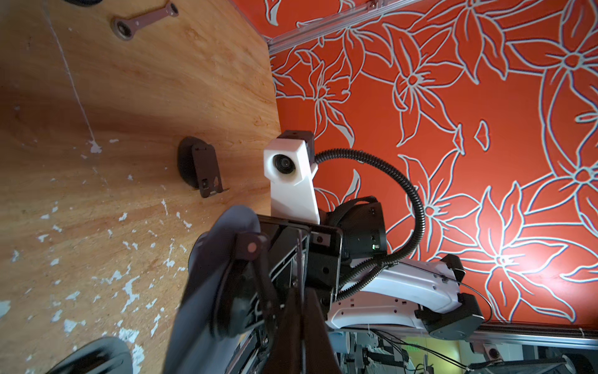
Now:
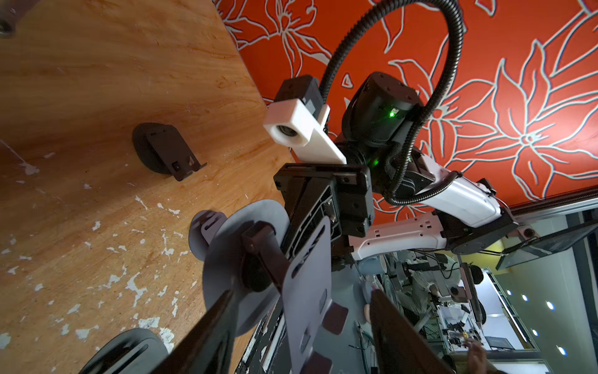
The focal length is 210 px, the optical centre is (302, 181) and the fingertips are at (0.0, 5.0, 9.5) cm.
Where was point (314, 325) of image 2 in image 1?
out of view
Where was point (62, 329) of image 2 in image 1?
[54, 314]
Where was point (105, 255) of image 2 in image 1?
[119, 248]
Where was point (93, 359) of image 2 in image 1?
[67, 360]
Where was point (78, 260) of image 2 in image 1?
[96, 246]
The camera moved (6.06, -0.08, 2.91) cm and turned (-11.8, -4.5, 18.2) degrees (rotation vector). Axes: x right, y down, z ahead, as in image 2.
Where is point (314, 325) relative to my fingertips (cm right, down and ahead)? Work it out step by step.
Match in image 1: out of view, so can't triangulate
Depth ≈ 13.4 cm
Right of the camera ≈ 0.8 cm
Down from the camera ≈ 8.7 cm
Offset = (right, down, depth) − fingertips = (0.8, 8.7, 13.4) − (0.0, 5.0, 9.5) = (0.8, 3.7, 3.9) cm
Between the fingers? no
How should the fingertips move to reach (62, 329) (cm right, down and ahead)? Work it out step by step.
Match in image 1: (54, 314)
Lens distortion: small
With the camera's turn undone = (54, 314) rotated by (11.8, 4.5, -18.2) degrees = (152, 307)
Shift in x = 152 − 62 = 90 px
Pixels from centre = 152 − 302 = -150 px
Depth = (focal length × move right − pixels from centre × move ahead) ÷ shift = (210 × 6.06 − (-150) × 2.91) ÷ 90 = (1272.6 − (-436.5)) ÷ 90 = 1709.1 ÷ 90 = 19.0 cm
Right of the camera ≈ -21.8 cm
Down from the camera ≈ 12.6 cm
Offset = (right, down, depth) − fingertips = (-21.8, 12.6, 19.0) − (0.0, 5.0, 9.5) = (-21.8, 7.6, 9.5) cm
Between the fingers? no
